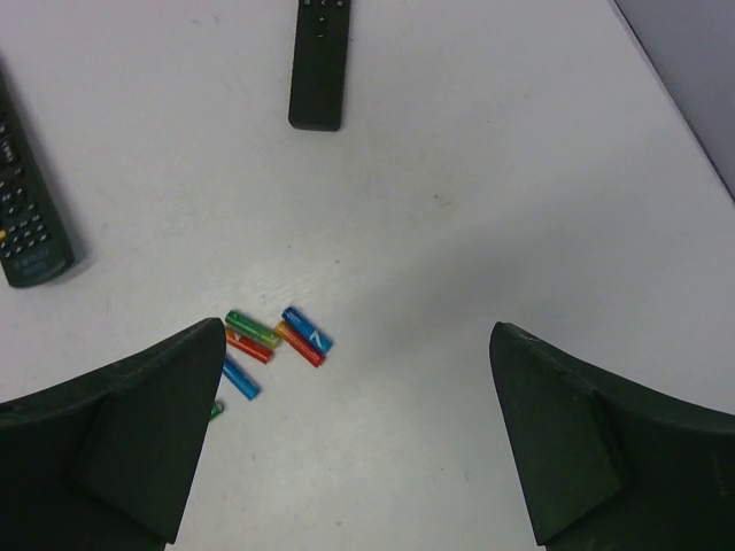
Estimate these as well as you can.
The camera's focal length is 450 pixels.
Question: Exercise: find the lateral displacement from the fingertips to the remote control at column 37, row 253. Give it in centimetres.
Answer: Left: 23.0 centimetres

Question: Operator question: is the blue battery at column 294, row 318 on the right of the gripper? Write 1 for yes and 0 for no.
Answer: 0

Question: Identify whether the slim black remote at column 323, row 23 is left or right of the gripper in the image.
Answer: Left

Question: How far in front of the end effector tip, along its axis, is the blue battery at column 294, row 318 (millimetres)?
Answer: About 106 millimetres

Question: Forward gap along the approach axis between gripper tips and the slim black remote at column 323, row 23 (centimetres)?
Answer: About 27.1 centimetres

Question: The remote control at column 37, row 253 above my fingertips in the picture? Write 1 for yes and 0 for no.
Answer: 1

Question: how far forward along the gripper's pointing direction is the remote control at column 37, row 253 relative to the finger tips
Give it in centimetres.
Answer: About 13.5 centimetres

